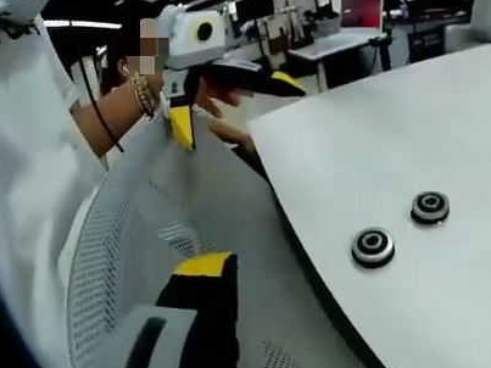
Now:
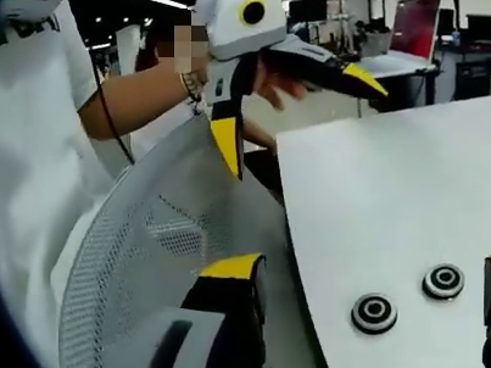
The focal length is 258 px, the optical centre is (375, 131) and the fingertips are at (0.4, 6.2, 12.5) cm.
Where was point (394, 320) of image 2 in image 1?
[393, 248]
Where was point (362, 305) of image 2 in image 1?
[360, 240]
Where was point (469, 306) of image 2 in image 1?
[459, 226]
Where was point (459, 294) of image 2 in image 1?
[447, 217]
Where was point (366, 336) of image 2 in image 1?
[369, 271]
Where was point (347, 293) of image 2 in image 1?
[343, 235]
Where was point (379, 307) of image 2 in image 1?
[376, 239]
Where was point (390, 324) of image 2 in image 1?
[389, 253]
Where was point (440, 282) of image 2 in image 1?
[427, 206]
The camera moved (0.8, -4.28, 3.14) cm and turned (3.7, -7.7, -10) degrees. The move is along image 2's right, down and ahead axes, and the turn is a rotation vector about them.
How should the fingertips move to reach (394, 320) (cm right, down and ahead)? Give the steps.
In image 1: (393, 248)
Lens distortion: too large to triangulate
Depth by eye ≈ 19.5 cm
Right of the camera ≈ 1.8 cm
Down from the camera ≈ 17.8 cm
Offset = (right, down, depth) − fingertips = (1.8, 17.8, 19.5) − (0.4, 6.2, 12.5) = (1.4, 11.6, 7.0) cm
Would the fingertips close on that exact spot? no
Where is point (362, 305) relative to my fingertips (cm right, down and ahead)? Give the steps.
In image 1: (360, 240)
Lens distortion: too large to triangulate
Depth by eye ≈ 20.7 cm
Right of the camera ≈ -1.3 cm
Down from the camera ≈ 16.6 cm
Offset = (right, down, depth) − fingertips = (-1.3, 16.6, 20.7) − (0.4, 6.2, 12.5) = (-1.7, 10.4, 8.2) cm
Would the fingertips close on that exact spot? no
